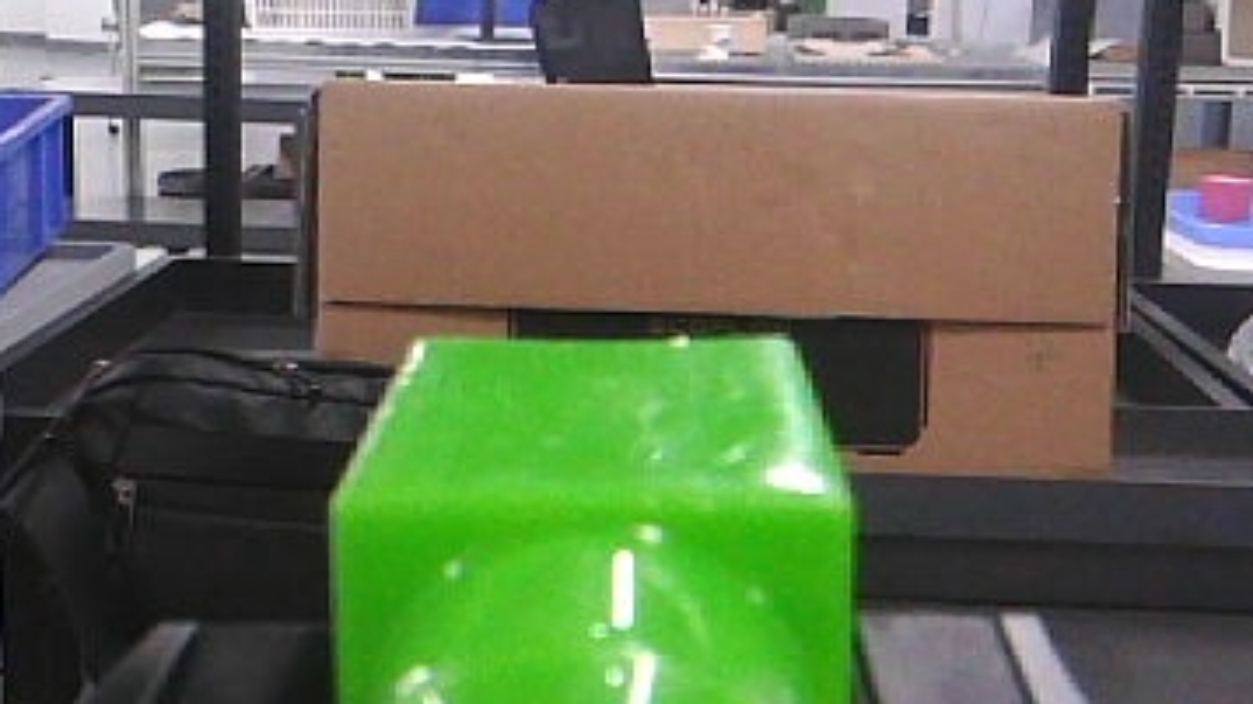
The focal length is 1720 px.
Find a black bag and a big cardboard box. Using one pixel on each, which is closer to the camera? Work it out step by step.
Black bag: at (166, 502), depth: about 83.2 cm
Big cardboard box: at (929, 232), depth: about 96.5 cm
Compare the depths: 83.2 < 96.5
Closer: black bag
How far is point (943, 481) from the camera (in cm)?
95.8
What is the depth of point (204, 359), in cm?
88.1
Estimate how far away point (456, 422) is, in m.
0.101
